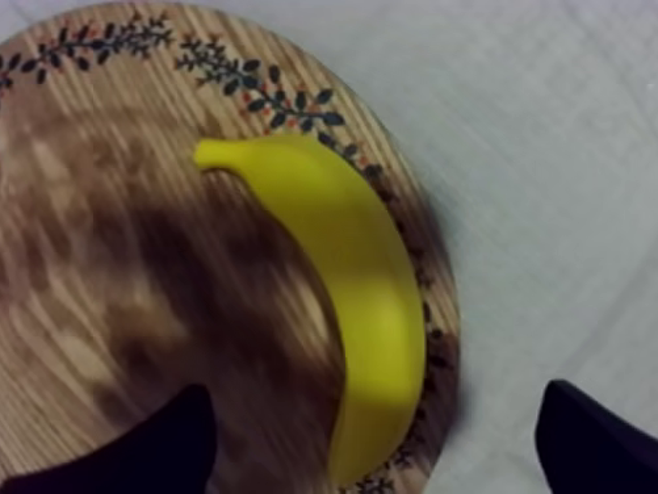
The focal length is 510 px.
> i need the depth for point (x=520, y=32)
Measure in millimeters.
220 mm
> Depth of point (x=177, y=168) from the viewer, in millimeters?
222 mm
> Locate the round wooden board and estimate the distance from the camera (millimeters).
(x=71, y=263), 223 mm
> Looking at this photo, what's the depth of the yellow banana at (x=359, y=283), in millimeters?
201 mm
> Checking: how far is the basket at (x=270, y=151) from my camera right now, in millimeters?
I can't find the basket in this picture.
